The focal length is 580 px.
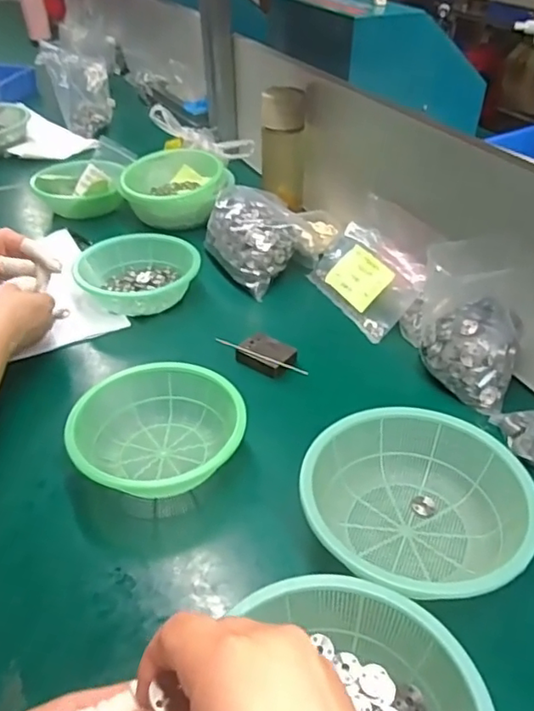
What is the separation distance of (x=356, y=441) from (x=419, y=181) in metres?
0.44

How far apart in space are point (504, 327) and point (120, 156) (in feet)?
2.41

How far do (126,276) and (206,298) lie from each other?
0.407 ft

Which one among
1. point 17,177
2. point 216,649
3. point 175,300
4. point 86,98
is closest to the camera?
point 216,649

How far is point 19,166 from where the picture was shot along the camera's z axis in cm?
126.8

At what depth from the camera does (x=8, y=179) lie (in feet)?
4.04

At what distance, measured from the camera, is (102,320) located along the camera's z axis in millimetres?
777

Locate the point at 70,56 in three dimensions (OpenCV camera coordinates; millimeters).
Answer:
(-447, -679, 1366)

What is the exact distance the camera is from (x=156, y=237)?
0.85 m

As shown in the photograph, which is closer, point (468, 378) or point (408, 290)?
point (468, 378)

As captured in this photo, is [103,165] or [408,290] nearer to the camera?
[408,290]

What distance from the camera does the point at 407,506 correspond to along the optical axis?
0.53m

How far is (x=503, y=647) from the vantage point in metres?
0.45

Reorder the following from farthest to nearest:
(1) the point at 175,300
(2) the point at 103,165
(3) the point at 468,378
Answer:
(2) the point at 103,165
(1) the point at 175,300
(3) the point at 468,378

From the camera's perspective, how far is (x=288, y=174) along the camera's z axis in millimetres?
979

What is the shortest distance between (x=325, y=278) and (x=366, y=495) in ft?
1.24

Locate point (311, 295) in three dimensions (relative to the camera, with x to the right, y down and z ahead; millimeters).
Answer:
(65, -85, 837)

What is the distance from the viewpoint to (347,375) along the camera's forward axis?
680 millimetres

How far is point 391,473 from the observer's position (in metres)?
0.56

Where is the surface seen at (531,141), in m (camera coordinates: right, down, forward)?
(0.539, -0.434, 1.197)

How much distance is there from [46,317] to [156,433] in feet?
0.63

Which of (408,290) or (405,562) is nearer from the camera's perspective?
(405,562)

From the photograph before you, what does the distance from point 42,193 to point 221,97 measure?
421mm
